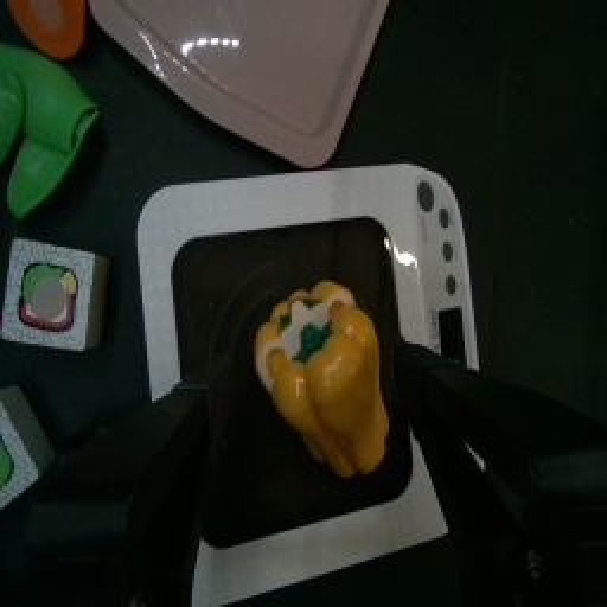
Where in the image can you see the stove? Don't guess: give skip if it isn't shown.
(162, 288)
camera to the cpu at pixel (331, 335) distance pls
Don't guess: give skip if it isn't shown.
skip
Along the viewing direction, how far away is the spot at pixel (423, 107)?
22.3 centimeters
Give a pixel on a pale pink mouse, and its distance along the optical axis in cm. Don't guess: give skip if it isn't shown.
skip
